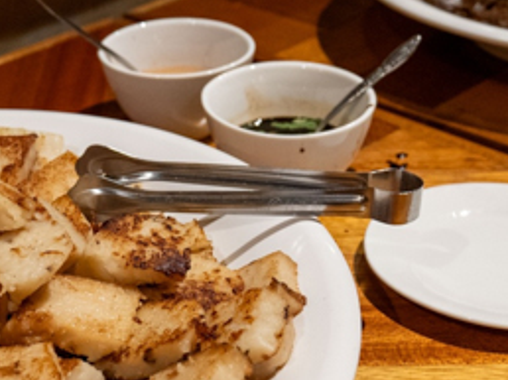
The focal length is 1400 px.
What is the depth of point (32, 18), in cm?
113.3
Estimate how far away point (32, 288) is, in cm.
62.2
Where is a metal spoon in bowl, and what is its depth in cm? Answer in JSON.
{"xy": [87, 36], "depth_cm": 94.7}
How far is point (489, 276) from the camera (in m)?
0.768
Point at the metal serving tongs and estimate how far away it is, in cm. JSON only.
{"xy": [241, 190], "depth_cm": 71.8}
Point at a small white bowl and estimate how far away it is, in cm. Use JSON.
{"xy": [286, 101], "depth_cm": 88.6}
